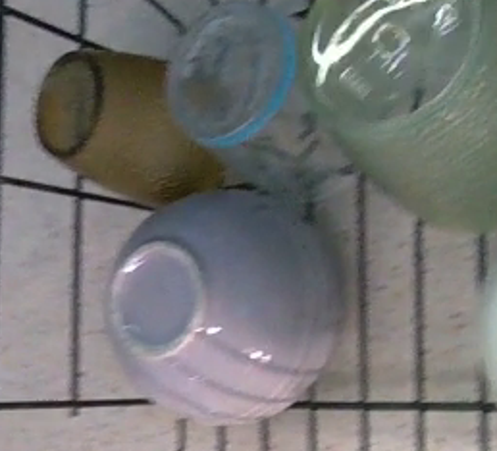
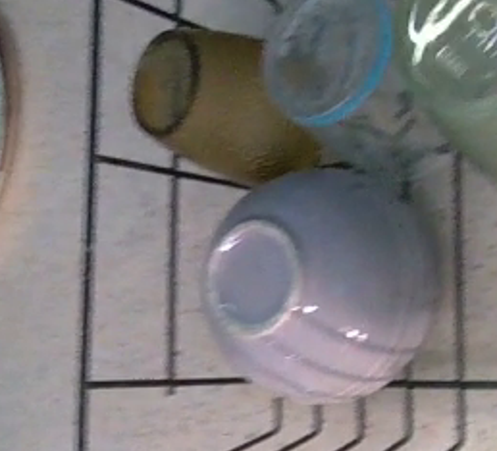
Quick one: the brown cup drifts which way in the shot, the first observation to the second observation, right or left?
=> right
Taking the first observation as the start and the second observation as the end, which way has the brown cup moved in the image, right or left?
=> right
